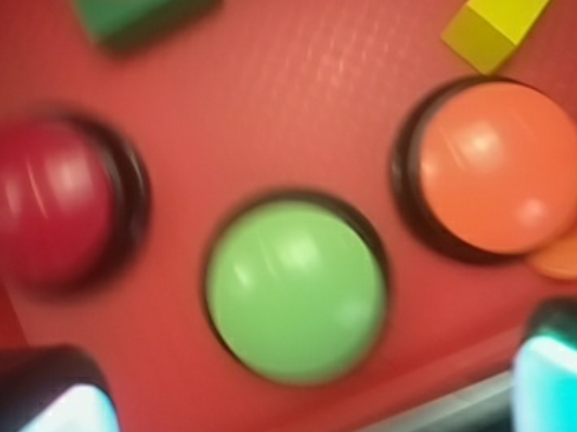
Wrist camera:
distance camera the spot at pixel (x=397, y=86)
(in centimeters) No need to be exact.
27
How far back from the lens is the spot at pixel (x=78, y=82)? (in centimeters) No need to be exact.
28
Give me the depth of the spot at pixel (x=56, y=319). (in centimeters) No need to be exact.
27
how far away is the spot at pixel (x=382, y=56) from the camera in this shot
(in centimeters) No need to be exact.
27
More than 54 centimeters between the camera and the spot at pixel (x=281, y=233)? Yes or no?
No.
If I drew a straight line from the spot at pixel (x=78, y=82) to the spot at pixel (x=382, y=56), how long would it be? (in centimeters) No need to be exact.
16
